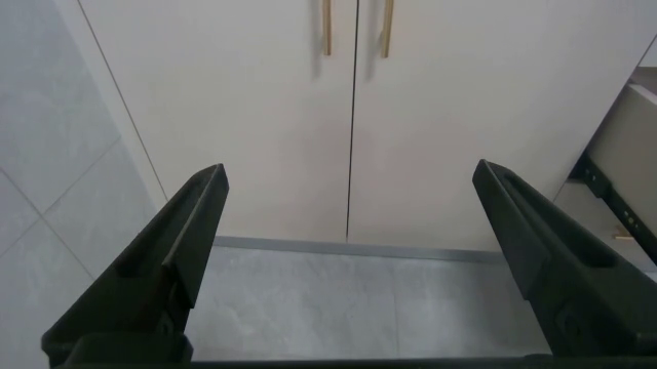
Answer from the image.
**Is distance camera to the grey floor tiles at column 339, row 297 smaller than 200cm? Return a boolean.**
true

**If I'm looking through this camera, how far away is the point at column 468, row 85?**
50.5cm

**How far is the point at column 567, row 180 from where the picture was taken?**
60.8cm

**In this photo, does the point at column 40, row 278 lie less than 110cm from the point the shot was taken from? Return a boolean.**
true

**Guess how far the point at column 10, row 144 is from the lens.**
42.5cm

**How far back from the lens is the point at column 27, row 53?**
43.8cm

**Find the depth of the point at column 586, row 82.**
48.3cm

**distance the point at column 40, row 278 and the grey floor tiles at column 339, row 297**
57.4cm

